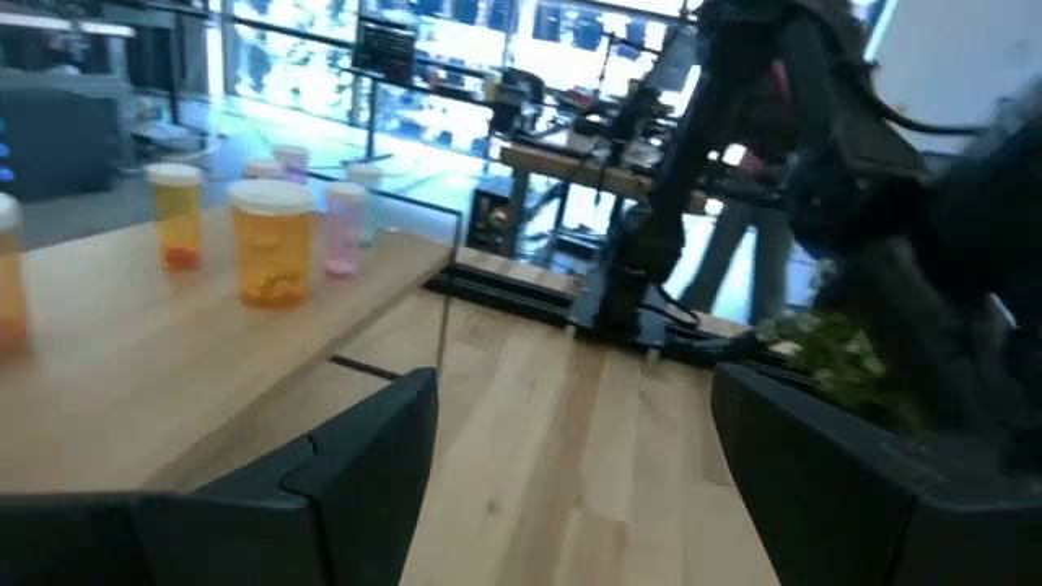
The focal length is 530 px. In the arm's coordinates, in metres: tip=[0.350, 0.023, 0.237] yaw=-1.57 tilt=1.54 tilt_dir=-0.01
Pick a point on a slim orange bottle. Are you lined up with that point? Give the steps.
Slim orange bottle: pixel (12, 290)
Spot straight below the gripper: below the picture
Error right in the picture ≈ -0.217 m
Error up in the picture ≈ 0.109 m
Picture right, in the arm's axes = (cos(yaw), sin(yaw)) = (cos(-1.57), sin(-1.57)) = (0.001, -1.000)
Picture up, in the arm's axes = (-sin(yaw), cos(yaw)) = (1.000, 0.001)
Move = error right × picture right + error up × picture up = -0.217 × (0.001, -1.000) + 0.109 × (1.000, 0.001) = (0.109, 0.217) m
New position = tip + move = (0.350, 0.023) + (0.109, 0.217) = (0.459, 0.240) m
Length of the move = √(0.109² + 0.217²) = 0.243 m
Lined up (within 0.02 m)? 0.243 ≥ 0.02, so no
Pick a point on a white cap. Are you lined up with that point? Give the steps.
White cap: pixel (262, 196)
Spot straight below the gripper: below the picture
Error right in the picture ≈ -0.152 m
Error up in the picture ≈ 0.192 m
Picture right, in the arm's axes = (cos(yaw), sin(yaw)) = (cos(-1.57), sin(-1.57)) = (0.001, -1.000)
Picture up, in the arm's axes = (-sin(yaw), cos(yaw)) = (1.000, 0.001)
Move = error right × picture right + error up × picture up = -0.152 × (0.001, -1.000) + 0.192 × (1.000, 0.001) = (0.192, 0.152) m
New position = tip + move = (0.350, 0.023) + (0.192, 0.152) = (0.542, 0.175) m
Length of the move = √(0.192² + 0.152²) = 0.245 m
Lined up (within 0.02 m)? 0.245 ≥ 0.02, so no
